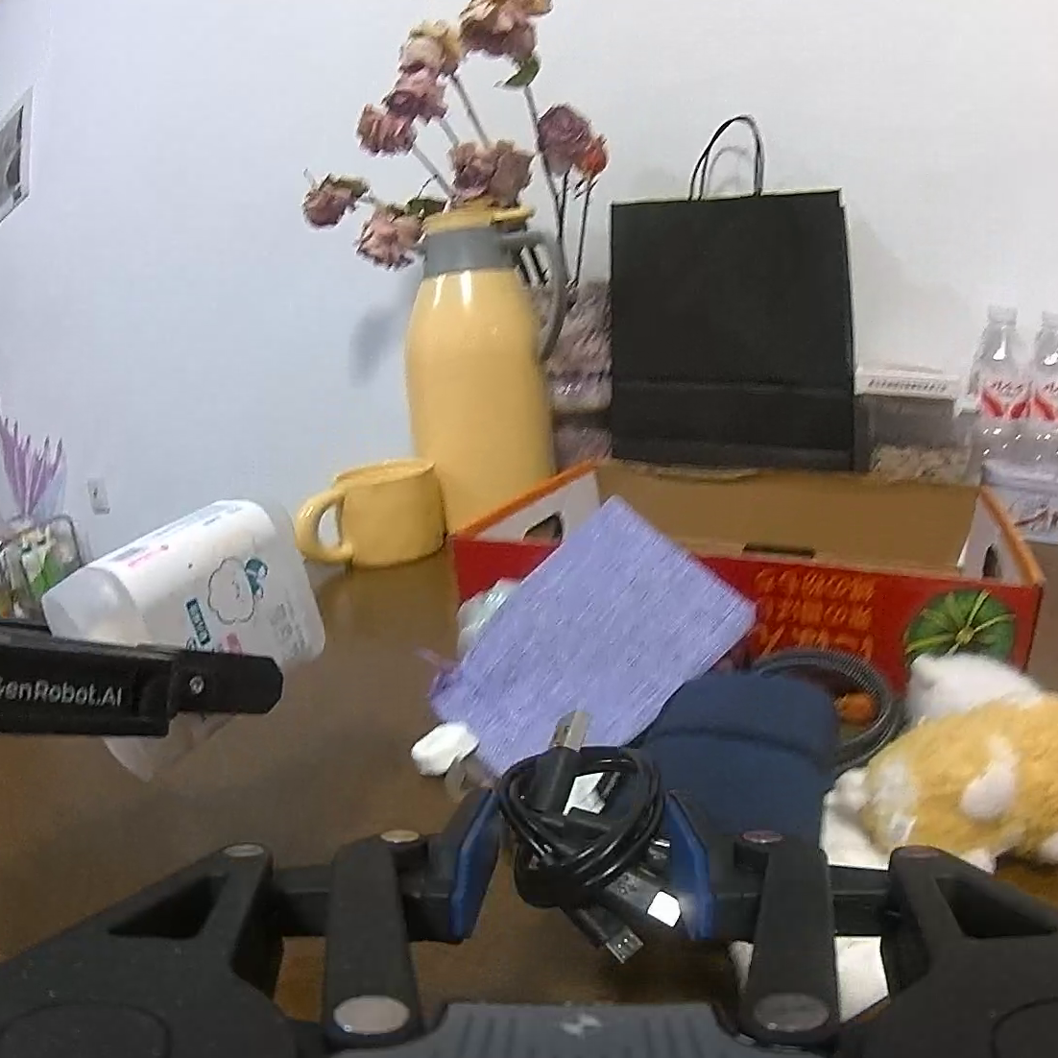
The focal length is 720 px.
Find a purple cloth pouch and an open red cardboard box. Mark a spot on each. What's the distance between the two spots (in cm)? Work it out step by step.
Purple cloth pouch: at (588, 633), depth ≈ 34.1 cm
Open red cardboard box: at (780, 565), depth ≈ 34.3 cm
Difference in the image plane ≈ 10.0 cm
Depth difference = 34.3 − 34.1 = 0.2 cm
Distance = √(difference in the image plane² + depth difference²) = √(10.0² + 0.2²) = 10.0 cm
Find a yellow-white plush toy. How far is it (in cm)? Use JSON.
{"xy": [991, 765], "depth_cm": 20.1}
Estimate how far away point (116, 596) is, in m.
0.17
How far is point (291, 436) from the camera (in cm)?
109.0
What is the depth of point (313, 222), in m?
0.72
